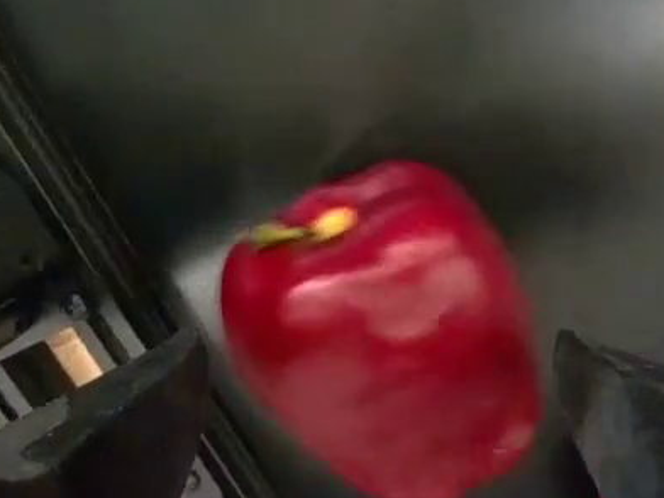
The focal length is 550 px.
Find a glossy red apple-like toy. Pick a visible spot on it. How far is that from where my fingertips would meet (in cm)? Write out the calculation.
Where the fingertips would meet: pixel (386, 352), depth ≈ 11.0 cm
Glossy red apple-like toy: pixel (381, 353), depth ≈ 11.5 cm
Forward = object depth - fingertip depth = 11.5 - 11.0 = 0.5 cm
Right of the fingertips ≈ 0.0 cm
Down from the fingertips ≈ 0.1 cm
Distance = √(forward² + right² + down²) = √(0.5² + 0.0² + 0.1²) = 0.5 cm
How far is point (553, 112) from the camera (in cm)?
14.2
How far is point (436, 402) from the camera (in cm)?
12.0
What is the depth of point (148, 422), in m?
0.077
